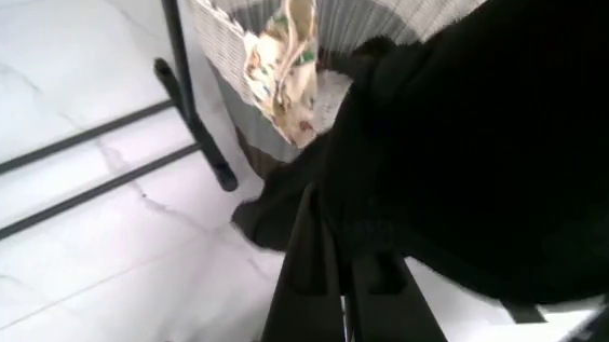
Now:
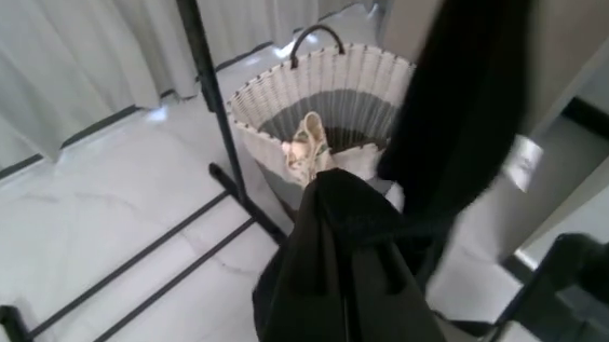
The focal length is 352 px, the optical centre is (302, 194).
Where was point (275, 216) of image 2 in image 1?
[227, 149]
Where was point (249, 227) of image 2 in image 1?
[190, 154]
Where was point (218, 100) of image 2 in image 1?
out of view
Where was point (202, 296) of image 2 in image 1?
[105, 229]
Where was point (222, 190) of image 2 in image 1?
[166, 98]
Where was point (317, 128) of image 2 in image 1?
[307, 19]
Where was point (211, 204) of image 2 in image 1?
[146, 112]
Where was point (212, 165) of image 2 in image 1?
[159, 62]
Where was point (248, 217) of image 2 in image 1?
[192, 142]
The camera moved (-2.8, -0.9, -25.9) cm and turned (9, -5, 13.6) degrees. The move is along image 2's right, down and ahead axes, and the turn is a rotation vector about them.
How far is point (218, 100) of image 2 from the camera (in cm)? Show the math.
Match in image 1: out of view, so can't triangulate
Depth by eye ≈ 78.2 cm
